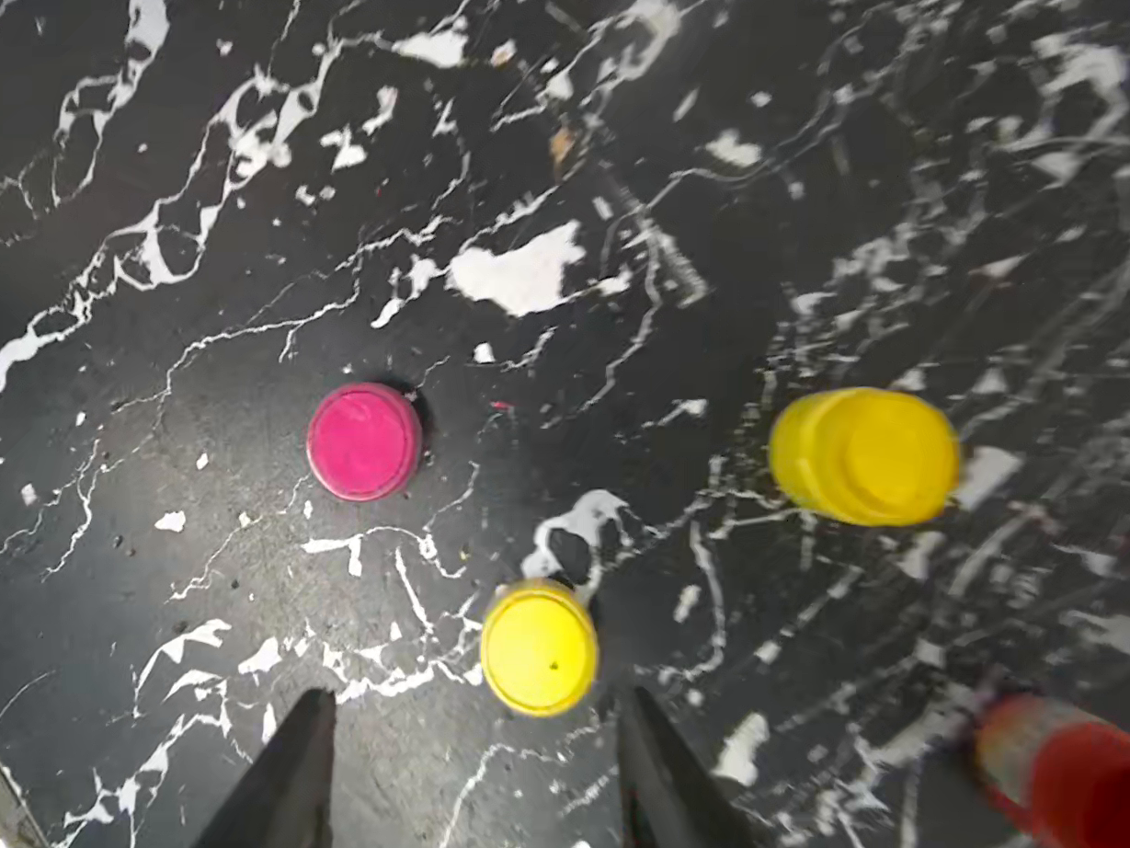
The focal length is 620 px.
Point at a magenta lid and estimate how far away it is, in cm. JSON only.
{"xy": [365, 433], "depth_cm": 18.0}
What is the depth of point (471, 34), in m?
0.197
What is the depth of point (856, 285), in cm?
18.1
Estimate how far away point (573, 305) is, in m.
0.188
